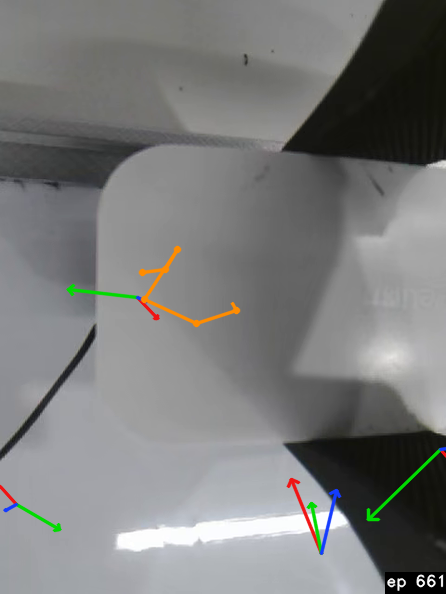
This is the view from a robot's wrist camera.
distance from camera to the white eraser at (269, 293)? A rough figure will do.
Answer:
9 cm
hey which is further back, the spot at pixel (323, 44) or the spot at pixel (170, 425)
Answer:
the spot at pixel (323, 44)
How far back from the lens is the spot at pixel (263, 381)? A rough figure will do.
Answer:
9 cm
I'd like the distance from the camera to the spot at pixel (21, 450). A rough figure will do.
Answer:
13 cm
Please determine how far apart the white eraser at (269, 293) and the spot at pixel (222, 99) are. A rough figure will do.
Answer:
8 cm
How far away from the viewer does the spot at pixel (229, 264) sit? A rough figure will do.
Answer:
9 cm
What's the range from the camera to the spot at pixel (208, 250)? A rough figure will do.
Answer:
9 cm
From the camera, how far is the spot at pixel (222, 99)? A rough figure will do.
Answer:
15 cm
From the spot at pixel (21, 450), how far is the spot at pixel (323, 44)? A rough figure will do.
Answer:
16 cm
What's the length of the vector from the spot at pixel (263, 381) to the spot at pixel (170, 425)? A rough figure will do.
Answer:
2 cm
